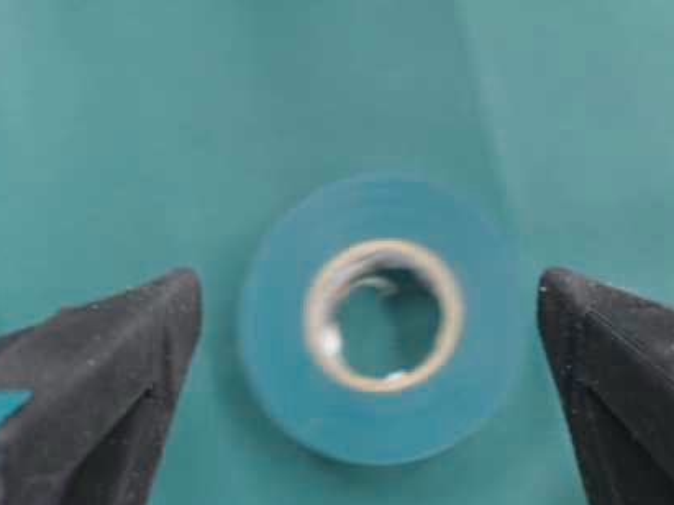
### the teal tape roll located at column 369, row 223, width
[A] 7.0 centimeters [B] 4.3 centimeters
[A] 7.0 centimeters

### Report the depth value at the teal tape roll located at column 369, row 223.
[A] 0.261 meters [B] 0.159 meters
[A] 0.261 meters

